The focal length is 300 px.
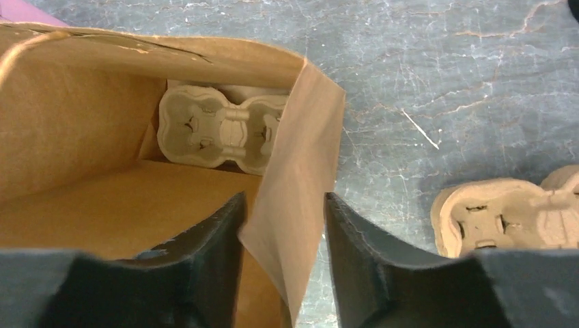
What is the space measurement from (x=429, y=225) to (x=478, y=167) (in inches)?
3.74

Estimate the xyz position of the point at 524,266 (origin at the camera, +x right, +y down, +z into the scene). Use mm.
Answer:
(26, 11, 33)

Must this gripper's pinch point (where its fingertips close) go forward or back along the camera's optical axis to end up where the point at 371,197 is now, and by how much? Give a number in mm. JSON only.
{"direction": "forward", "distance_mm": 240}

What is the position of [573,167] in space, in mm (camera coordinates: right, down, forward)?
(287, 3, 294)

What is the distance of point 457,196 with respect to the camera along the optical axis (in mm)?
300

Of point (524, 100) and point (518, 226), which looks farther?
point (524, 100)

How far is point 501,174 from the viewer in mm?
361

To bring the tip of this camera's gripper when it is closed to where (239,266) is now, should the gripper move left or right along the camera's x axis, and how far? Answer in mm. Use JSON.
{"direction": "left", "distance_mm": 20}

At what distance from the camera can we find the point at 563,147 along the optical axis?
1.152ft

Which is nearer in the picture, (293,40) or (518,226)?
(518,226)

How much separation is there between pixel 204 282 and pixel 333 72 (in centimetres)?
37.5

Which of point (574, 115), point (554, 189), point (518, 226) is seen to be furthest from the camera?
point (574, 115)

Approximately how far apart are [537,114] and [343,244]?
1.293 ft

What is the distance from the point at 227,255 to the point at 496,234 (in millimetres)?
341

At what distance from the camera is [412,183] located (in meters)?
0.381

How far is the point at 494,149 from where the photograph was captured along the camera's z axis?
364 mm

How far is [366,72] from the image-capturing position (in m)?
0.397

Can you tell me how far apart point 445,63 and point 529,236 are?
0.224 m

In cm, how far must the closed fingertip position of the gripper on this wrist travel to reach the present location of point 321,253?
27.4

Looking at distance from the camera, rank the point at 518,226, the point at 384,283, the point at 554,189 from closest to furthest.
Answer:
the point at 384,283 < the point at 554,189 < the point at 518,226

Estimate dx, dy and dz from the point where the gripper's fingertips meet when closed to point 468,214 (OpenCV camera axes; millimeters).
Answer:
(206, 39, 183)

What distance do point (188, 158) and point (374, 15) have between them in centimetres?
30.9

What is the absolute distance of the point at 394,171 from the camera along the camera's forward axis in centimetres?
38.5

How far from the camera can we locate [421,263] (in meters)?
0.063

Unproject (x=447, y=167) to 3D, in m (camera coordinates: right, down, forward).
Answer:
(0.203, 0.003, 0.374)

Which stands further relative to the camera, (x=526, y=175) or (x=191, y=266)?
(x=526, y=175)

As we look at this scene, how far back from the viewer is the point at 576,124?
0.350 m
